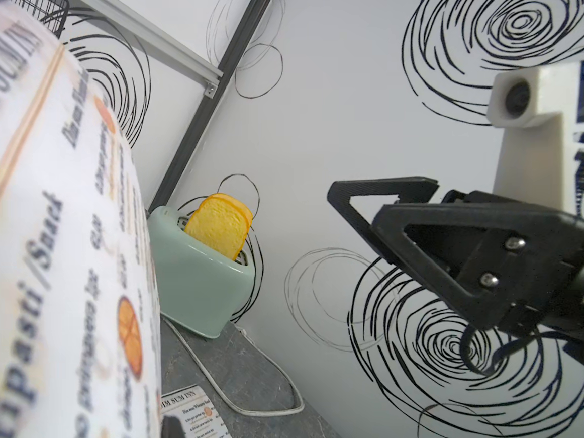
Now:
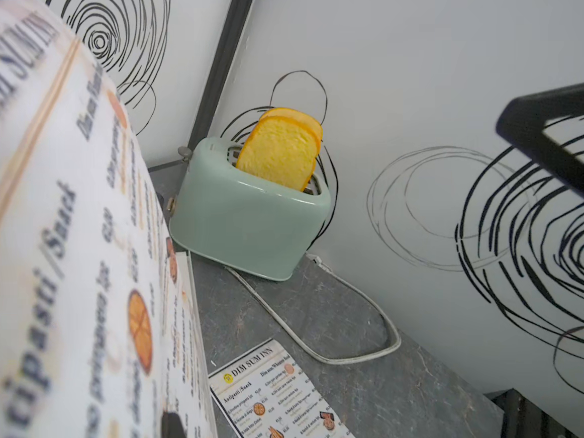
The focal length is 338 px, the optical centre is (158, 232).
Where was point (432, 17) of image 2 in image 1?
[331, 156]
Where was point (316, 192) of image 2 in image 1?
[244, 263]
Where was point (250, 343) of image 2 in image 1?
[177, 384]
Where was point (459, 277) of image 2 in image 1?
[350, 357]
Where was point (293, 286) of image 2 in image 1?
[220, 347]
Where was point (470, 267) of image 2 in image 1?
[358, 348]
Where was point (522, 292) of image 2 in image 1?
[394, 372]
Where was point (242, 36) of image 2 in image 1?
[200, 140]
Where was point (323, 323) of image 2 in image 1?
[241, 381]
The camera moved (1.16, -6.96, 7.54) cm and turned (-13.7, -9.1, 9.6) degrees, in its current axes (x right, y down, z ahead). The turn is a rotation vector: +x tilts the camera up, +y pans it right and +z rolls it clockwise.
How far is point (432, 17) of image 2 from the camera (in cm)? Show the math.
In image 1: (331, 156)
Lens distortion: small, but non-square pixels can throw off triangulation
Depth by eye ≈ 49.8 cm
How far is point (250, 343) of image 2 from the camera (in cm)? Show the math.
In image 1: (177, 384)
Lens distortion: small, but non-square pixels can throw off triangulation
Depth by eye ≈ 49.3 cm
